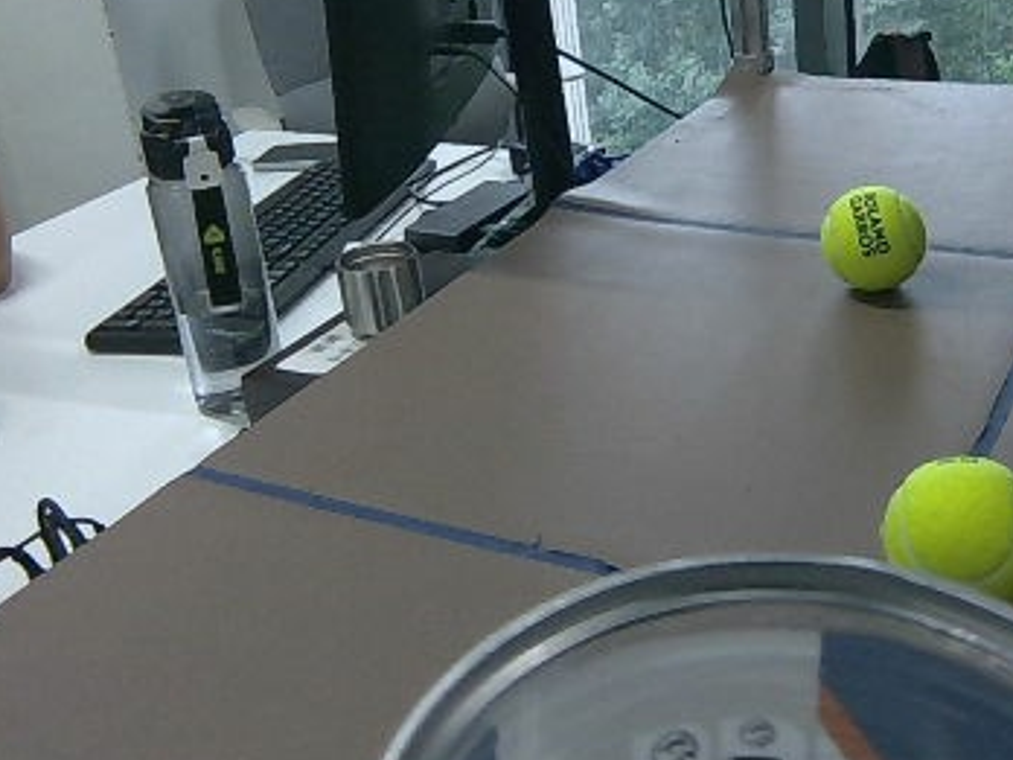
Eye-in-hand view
Camera-to-bottle seen at (199,202) range?
[1] 0.202 m
[2] 0.439 m
[3] 2.062 m
[4] 0.951 m
-> [4] 0.951 m
Determine the physical width of the bottle seen at (199,202).
[1] 0.132 m
[2] 0.065 m
[3] 0.266 m
-> [2] 0.065 m
If you measured the bottle seen at (199,202) with a tape, what would you get along its longest side?
[1] 0.854 m
[2] 0.436 m
[3] 1.674 m
[4] 0.222 m
-> [4] 0.222 m
